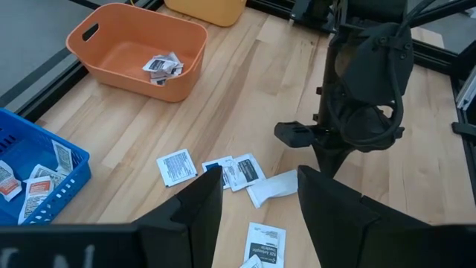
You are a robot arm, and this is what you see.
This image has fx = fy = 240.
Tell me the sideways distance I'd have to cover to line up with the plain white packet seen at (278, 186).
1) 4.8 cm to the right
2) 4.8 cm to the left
1)
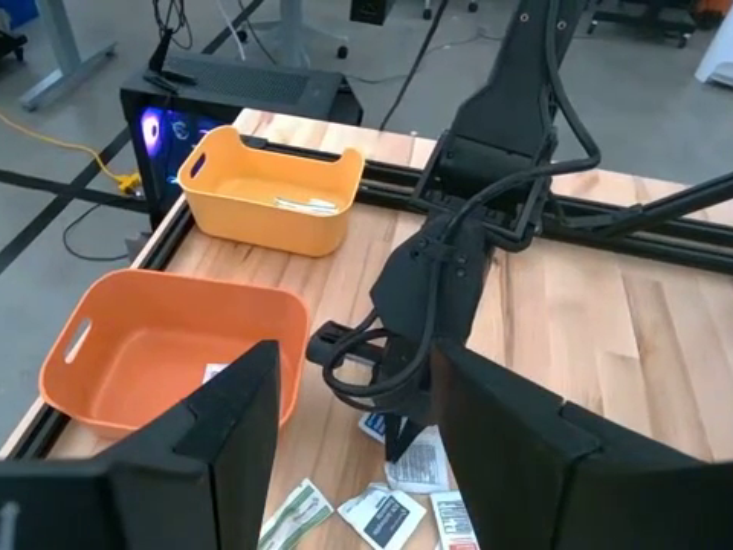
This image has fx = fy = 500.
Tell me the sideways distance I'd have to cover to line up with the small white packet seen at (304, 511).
1.8 cm to the left
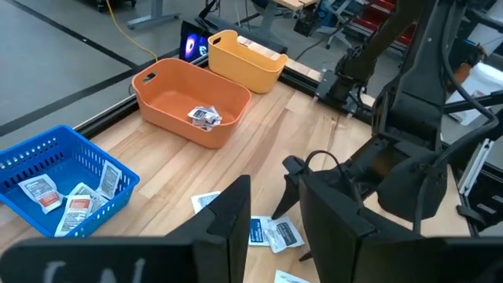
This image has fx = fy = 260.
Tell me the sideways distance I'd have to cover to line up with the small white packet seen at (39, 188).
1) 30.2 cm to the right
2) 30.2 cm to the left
2)
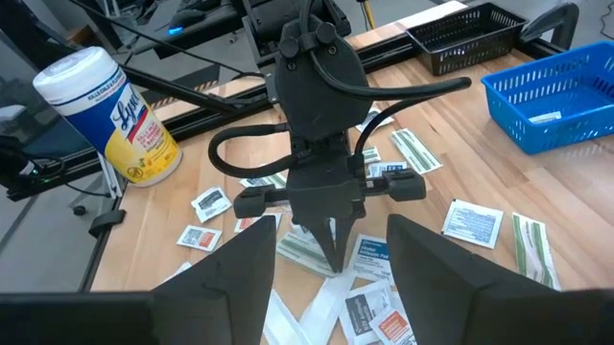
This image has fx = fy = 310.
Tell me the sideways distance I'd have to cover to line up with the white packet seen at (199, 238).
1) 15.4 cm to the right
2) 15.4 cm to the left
2)
